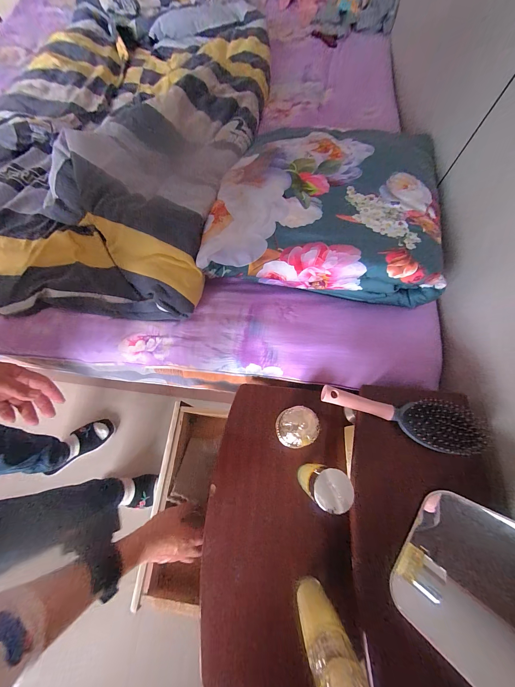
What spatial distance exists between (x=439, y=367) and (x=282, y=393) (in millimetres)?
300

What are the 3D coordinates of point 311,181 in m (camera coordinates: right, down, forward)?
(0.109, -0.327, 0.495)

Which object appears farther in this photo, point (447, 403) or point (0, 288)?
point (0, 288)

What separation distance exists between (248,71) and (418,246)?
85.4cm

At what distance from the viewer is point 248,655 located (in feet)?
1.104

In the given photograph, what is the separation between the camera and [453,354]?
1.491 feet

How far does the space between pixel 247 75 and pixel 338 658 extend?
1.306 meters

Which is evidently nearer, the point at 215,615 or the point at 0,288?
the point at 215,615

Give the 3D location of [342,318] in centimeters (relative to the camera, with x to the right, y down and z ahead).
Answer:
(17.1, -5.0, 49.4)

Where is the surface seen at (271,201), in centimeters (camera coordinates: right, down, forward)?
(2.7, -27.4, 47.4)

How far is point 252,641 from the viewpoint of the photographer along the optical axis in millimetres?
342

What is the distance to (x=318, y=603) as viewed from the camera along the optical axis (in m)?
0.301

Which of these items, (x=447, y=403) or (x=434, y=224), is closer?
(x=447, y=403)

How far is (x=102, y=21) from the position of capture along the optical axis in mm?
955

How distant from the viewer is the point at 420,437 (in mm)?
338

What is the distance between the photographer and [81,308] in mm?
521

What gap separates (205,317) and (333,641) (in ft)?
1.558

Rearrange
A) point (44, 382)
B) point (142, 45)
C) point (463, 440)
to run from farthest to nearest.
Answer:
point (142, 45)
point (44, 382)
point (463, 440)

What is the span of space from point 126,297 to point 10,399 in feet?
0.820

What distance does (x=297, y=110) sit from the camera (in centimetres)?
86.5

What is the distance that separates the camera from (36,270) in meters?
0.510

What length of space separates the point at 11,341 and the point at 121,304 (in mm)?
266

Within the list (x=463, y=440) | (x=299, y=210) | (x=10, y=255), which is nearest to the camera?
(x=463, y=440)
